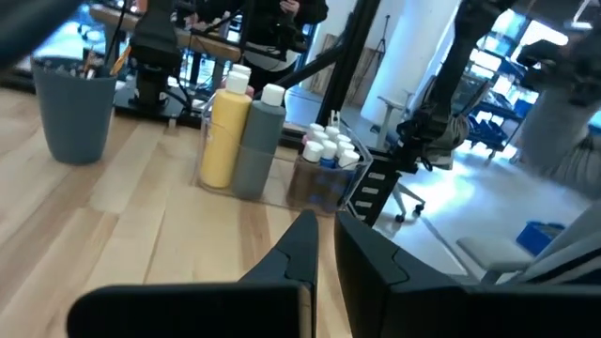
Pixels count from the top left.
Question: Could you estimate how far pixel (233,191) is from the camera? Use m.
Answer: 0.452 metres

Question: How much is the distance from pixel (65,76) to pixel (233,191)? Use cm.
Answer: 24.2 centimetres

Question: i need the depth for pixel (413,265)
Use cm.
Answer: 6.6 centimetres

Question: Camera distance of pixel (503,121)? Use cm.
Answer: 474.1 centimetres

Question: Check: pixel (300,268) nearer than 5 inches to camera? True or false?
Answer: true

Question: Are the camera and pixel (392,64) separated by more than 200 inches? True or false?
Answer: false

